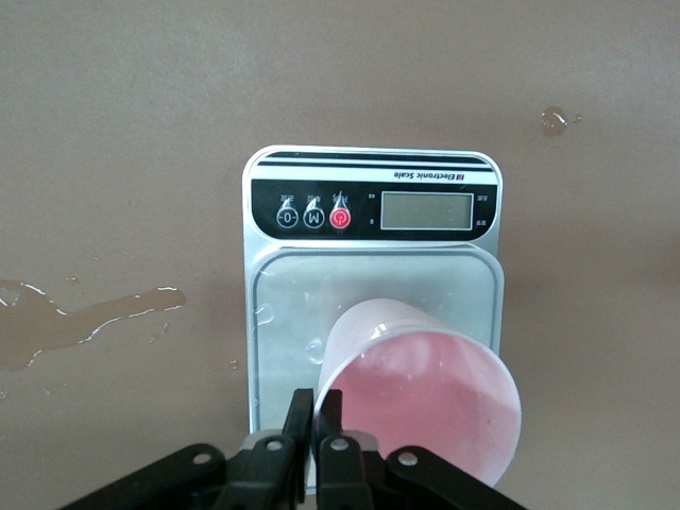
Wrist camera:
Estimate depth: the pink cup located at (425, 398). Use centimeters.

around 20 cm

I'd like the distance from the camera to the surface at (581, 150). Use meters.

around 0.26 m

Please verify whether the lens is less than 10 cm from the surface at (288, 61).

no

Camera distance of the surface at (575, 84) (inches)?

around 10 in

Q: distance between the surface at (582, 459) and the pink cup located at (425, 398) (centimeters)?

around 19 cm

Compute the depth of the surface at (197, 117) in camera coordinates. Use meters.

around 0.23 m

